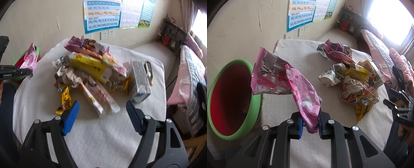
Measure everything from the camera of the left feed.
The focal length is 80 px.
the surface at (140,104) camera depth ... 19.3cm
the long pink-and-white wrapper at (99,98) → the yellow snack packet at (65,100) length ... 7.8cm
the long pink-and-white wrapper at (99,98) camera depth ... 17.3cm
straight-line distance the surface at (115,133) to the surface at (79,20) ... 65.6cm
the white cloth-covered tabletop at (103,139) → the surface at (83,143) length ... 4.8cm
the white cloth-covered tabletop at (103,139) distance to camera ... 14.1cm
